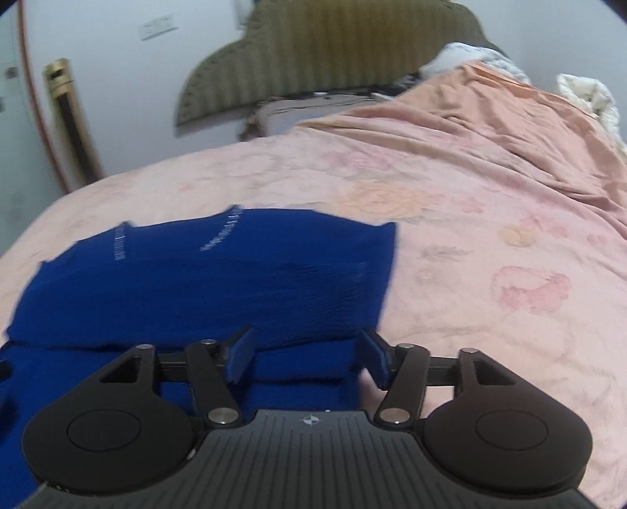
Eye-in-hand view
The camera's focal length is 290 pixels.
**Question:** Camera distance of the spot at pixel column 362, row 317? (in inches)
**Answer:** 7.1

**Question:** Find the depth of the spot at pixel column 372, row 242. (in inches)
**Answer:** 9.3

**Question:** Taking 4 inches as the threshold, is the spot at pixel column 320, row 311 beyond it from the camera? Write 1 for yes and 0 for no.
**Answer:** 1

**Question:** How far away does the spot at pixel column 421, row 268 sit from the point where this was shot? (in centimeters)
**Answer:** 22.4

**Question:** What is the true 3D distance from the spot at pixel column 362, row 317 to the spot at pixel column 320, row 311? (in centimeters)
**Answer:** 2.7

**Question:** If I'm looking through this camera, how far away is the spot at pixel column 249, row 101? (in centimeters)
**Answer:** 118.1

